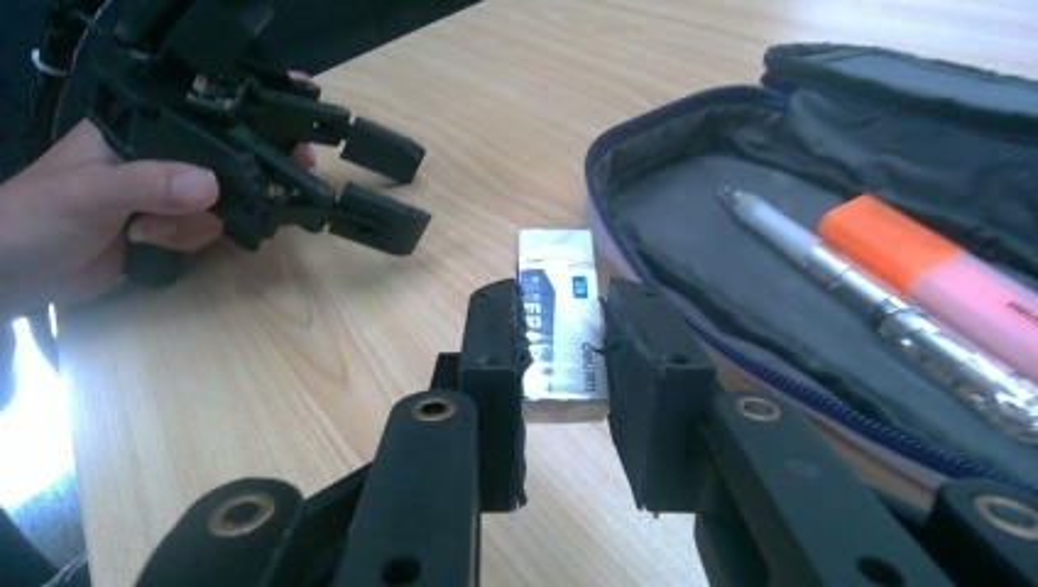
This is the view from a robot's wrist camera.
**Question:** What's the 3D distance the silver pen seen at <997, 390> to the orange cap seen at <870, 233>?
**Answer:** 2.5in

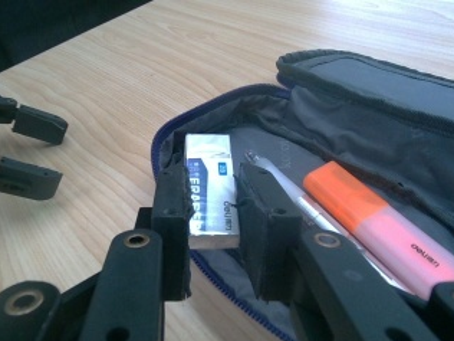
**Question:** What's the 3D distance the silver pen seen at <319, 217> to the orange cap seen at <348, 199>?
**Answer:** 0.7in

